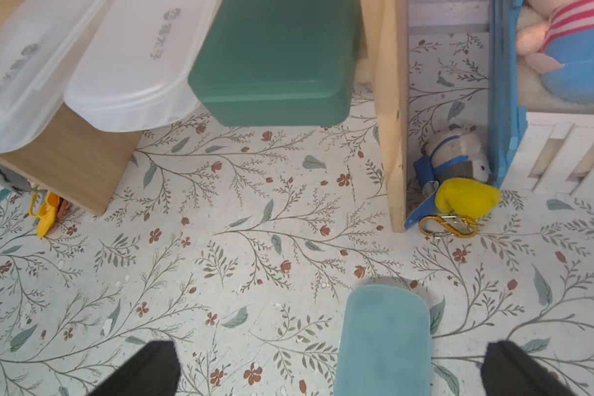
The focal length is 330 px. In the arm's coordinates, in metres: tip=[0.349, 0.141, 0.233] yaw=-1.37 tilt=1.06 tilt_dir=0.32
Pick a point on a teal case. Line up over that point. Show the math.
Teal case: pixel (378, 385)
Where the gripper would land: (385, 392)
Gap right in the picture ≈ -0.006 m
Gap up in the picture ≈ 0.004 m
Picture right, in the arm's axes = (cos(yaw), sin(yaw)) = (cos(-1.37), sin(-1.37)) = (0.199, -0.980)
Picture up, in the arm's axes = (-sin(yaw), cos(yaw)) = (0.980, 0.199)
Move = gap right * picture right + gap up * picture up = -0.006 * (0.199, -0.980) + 0.004 * (0.980, 0.199) = (0.003, 0.007) m
New position = tip + move = (0.349, 0.141) + (0.003, 0.007) = (0.352, 0.148) m
Length of the move = sqrt(0.003^2 + 0.007^2) = 0.008 m
Lined up before the move (within 0.02 m)? 0.008 < 0.02, so yes
